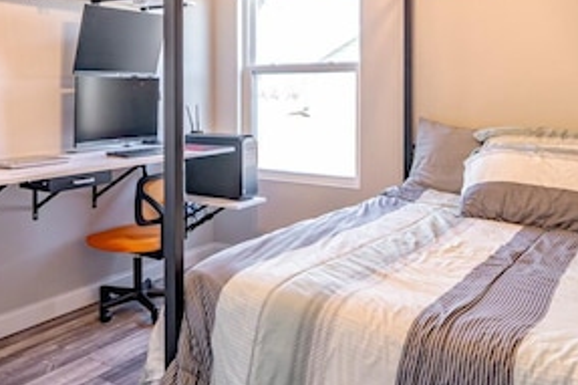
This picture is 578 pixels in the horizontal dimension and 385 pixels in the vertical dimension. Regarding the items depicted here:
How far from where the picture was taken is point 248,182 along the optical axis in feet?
11.6

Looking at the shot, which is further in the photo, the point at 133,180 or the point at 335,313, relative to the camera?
the point at 133,180

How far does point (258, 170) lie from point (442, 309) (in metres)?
2.58

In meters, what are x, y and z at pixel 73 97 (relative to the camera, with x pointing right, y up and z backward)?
(-1.18, 0.51, -3.05)

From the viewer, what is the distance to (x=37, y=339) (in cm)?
285

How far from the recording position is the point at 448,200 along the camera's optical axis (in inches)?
112

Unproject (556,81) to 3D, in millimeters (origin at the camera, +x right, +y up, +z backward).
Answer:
(1284, 562, -3096)

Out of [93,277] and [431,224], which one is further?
[93,277]

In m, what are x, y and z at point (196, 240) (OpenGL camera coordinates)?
(-0.66, -0.32, -4.14)

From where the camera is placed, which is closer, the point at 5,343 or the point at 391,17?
the point at 5,343

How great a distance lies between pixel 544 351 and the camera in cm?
131

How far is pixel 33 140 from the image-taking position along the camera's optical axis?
2.90 metres

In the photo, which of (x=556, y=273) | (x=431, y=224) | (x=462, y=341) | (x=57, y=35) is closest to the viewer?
(x=462, y=341)

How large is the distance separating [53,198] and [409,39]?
2127 mm

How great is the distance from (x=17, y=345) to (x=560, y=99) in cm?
288

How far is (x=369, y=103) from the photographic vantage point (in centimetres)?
360

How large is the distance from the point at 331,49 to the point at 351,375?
2.69m

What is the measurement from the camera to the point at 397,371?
139cm

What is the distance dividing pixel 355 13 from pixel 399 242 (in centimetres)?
202

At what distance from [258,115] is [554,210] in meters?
2.14

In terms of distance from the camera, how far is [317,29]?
150 inches

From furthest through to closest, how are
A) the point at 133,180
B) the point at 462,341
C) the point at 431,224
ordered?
the point at 133,180 → the point at 431,224 → the point at 462,341

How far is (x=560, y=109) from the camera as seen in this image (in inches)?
122
